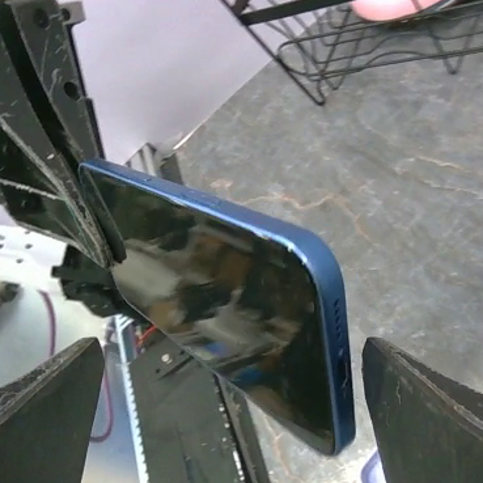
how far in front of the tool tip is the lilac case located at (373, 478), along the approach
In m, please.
0.061 m or so.

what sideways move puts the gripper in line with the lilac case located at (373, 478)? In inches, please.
From here, 4.3 in right.

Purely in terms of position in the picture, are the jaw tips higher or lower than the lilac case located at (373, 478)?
The jaw tips are higher in the picture.

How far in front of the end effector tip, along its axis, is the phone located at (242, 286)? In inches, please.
Looks like 0.4 in.

